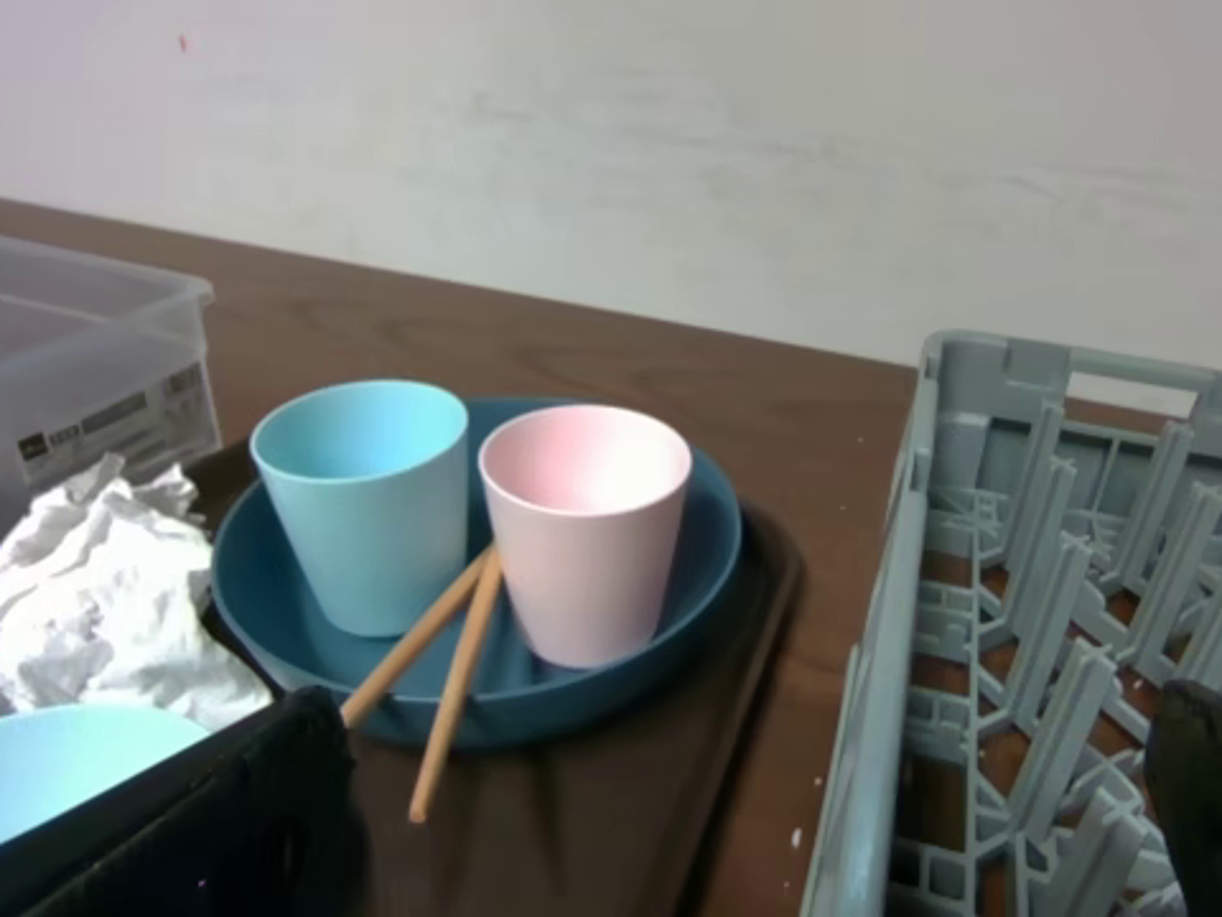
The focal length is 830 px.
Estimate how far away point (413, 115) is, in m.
0.631
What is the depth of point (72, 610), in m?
0.283
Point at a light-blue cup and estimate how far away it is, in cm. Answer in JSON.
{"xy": [360, 449], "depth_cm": 33.2}
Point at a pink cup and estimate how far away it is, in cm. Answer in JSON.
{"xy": [586, 462], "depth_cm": 32.7}
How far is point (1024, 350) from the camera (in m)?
0.386
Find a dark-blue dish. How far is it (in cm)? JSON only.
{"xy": [535, 699], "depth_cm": 26.6}
